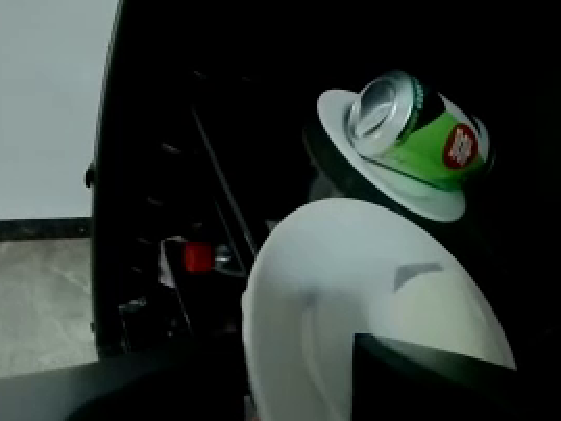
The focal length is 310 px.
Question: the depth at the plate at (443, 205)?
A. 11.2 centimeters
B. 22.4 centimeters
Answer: B

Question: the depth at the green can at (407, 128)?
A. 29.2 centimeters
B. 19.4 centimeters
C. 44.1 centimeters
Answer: B

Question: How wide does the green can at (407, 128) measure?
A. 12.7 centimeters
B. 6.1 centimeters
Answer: B

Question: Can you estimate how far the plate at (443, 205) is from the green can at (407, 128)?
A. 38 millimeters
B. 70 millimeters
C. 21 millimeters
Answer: B

